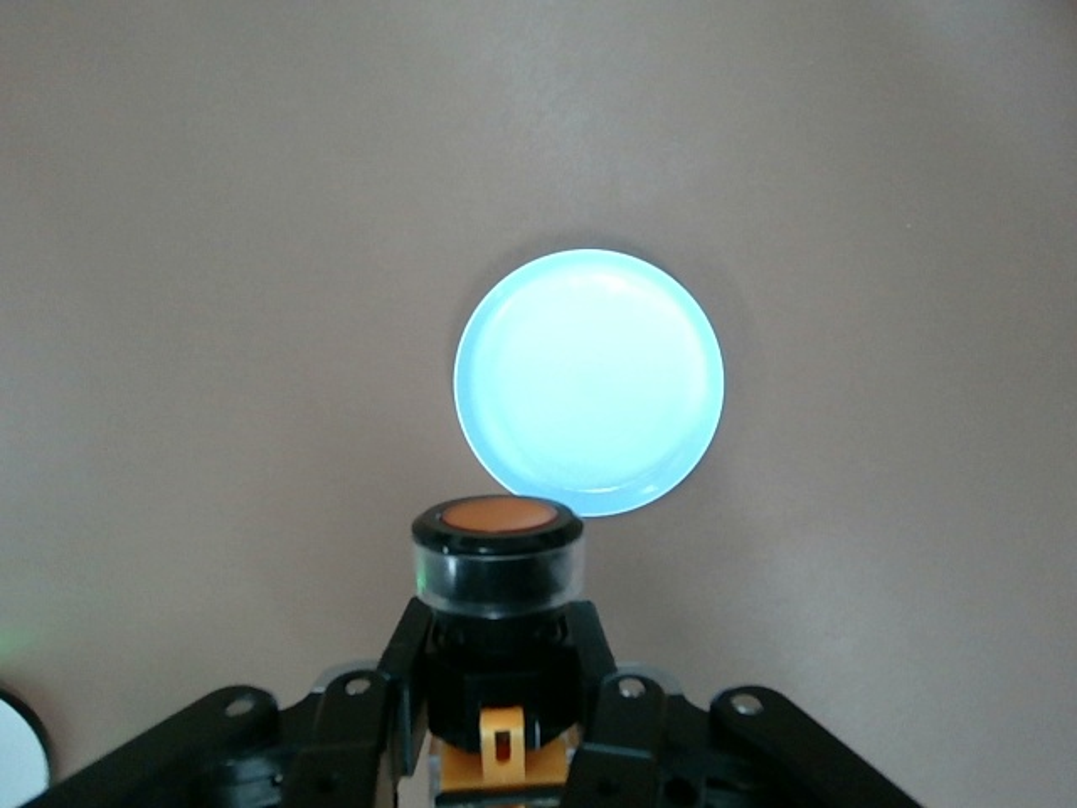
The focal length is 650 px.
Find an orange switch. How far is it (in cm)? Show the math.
Position in the image: (500, 558)
Endpoints: (414, 556), (581, 556)
Size in pixels = 581 - 414 = 167 px
Physical size ≈ 3.4 cm
Depth = focal length · physical size / size in pixels = 650 · 3.4 / 167 = 13.2 cm
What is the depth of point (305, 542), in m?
0.51
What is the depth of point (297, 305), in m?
0.48
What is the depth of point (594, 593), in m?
0.49
